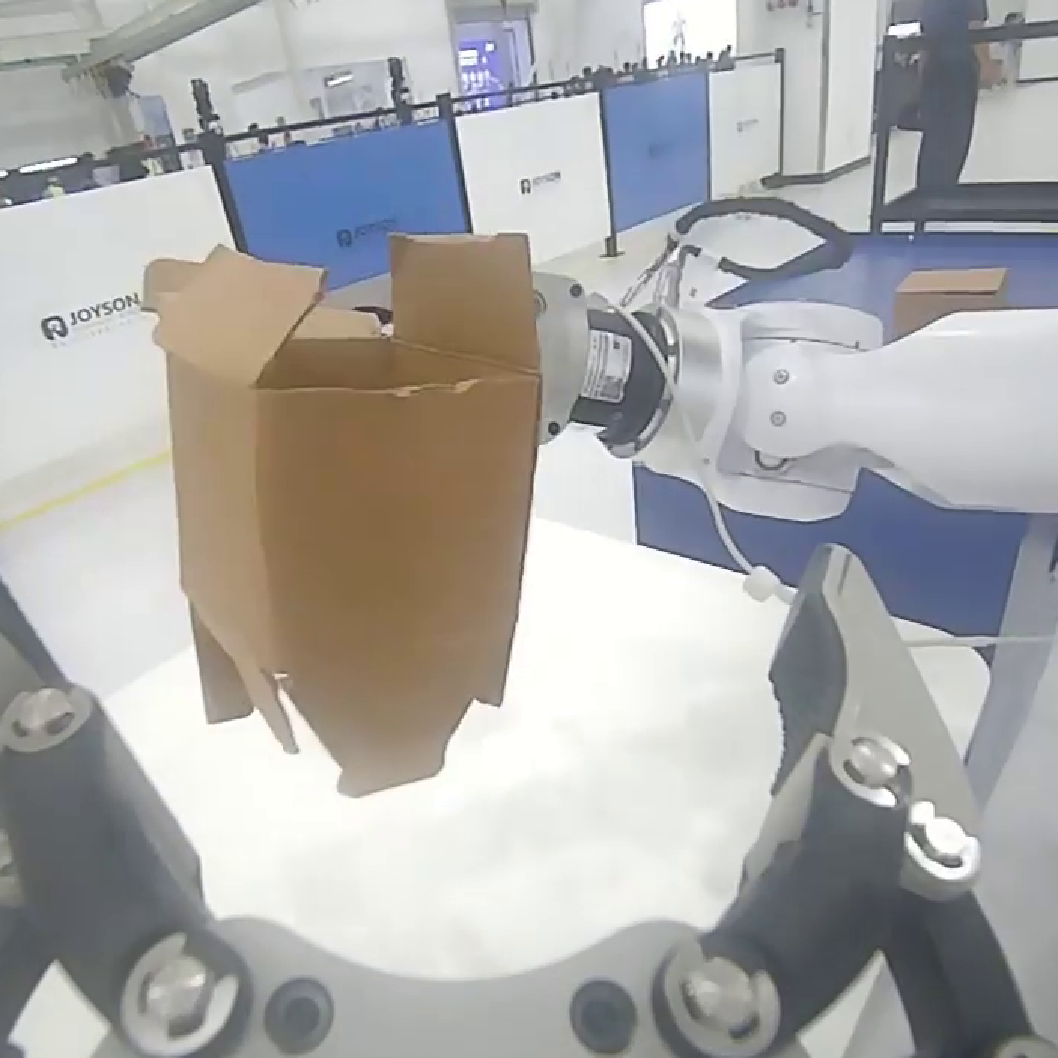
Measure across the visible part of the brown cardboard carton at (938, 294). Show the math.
Physical size: about 10.3 cm
Edge pixels: (893, 308), (1005, 274)
Apparent size = sqrt((1005 - 893)^2 + (308 - 274)^2) = 117 px
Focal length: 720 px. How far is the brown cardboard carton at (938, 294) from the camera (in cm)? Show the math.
Depth = focal length * physical size / apparent size = 720 * 10.3 / 117 = 63.4 cm
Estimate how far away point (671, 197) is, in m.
5.13
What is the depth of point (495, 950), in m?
0.40
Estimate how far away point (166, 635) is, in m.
2.01
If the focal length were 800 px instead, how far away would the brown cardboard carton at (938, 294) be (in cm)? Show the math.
Depth = focal length * physical size / apparent size = 800 * 10.3 / 117 = 70.4 cm
